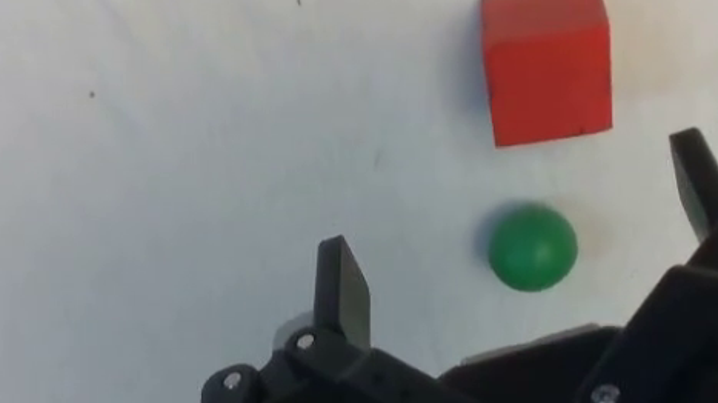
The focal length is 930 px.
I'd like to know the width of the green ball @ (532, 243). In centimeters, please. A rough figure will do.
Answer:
approx. 4 cm
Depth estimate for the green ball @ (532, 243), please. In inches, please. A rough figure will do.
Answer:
approx. 18 in
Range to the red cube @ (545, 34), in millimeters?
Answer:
approx. 366 mm
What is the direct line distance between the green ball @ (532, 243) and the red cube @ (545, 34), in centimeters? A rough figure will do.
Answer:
approx. 11 cm
